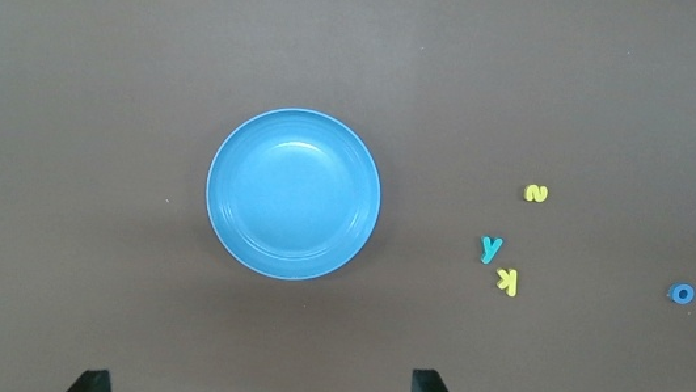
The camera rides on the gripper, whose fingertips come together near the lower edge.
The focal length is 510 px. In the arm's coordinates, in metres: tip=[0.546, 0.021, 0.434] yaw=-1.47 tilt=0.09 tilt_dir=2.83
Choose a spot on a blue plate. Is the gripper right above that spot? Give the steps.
Blue plate: at (292, 182)
Spot straight below the gripper: (299, 180)
Error right in the image ≈ -0.007 m
Error up in the image ≈ -0.002 m
Image right, in the arm's axes = (cos(yaw), sin(yaw)) = (cos(-1.47), sin(-1.47)) = (0.101, -0.995)
Image up, in the arm's axes = (-sin(yaw), cos(yaw)) = (0.995, 0.101)
Move = error right · image right + error up · image up = -0.007 · (0.101, -0.995) + (-0.002) · (0.995, 0.101) = (-0.003, 0.007) m
Target = tip + move = (0.546, 0.021) + (-0.003, 0.007) = (0.543, 0.028) m
Length of the move = √((-0.003)² + 0.007²) = 0.008 m
Lined up (within 0.02 m)? 0.008 < 0.02, so yes
